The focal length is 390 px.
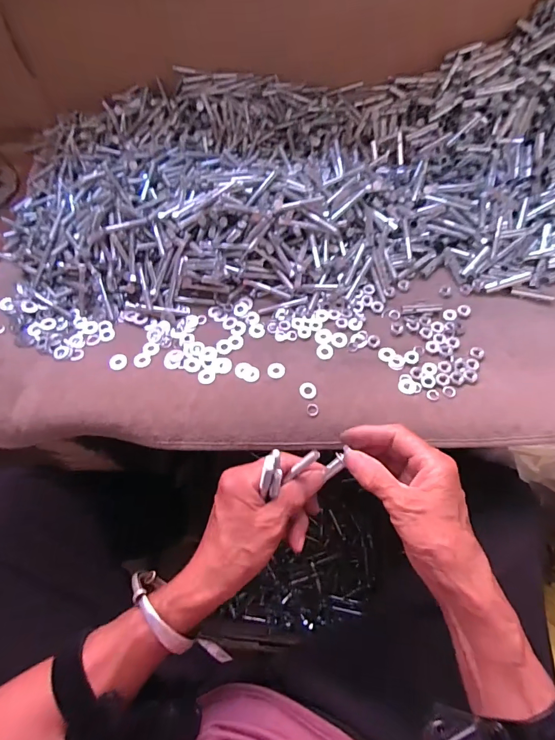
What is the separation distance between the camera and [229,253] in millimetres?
425

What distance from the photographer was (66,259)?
0.440m

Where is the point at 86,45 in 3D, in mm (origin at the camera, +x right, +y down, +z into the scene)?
(-273, -465, 559)

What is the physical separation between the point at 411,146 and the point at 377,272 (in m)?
0.196

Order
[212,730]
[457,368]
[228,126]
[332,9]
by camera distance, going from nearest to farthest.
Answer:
[212,730] < [457,368] < [228,126] < [332,9]

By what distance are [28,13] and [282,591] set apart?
880 millimetres

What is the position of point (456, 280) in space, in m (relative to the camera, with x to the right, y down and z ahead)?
(0.202, -0.101, 0.442)

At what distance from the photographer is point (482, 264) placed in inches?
17.08

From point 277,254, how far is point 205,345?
0.129 meters

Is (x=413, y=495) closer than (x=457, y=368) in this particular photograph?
Yes

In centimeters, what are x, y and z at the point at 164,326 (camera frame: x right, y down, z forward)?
(-12.5, -4.8, 43.3)

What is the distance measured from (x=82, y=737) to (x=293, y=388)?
0.961 feet

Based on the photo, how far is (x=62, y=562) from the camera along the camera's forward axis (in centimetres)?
42.3

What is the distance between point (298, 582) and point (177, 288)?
0.478 metres

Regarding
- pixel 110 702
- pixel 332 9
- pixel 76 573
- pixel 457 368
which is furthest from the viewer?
pixel 332 9

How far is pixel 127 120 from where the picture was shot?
52.6 cm

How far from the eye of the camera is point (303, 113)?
0.542 m

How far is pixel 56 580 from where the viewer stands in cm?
41.3

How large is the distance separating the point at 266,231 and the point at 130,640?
0.382 metres

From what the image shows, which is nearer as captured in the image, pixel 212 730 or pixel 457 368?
pixel 212 730

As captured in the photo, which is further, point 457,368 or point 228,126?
point 228,126

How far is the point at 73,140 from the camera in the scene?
1.730ft

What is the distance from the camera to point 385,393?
0.392 meters
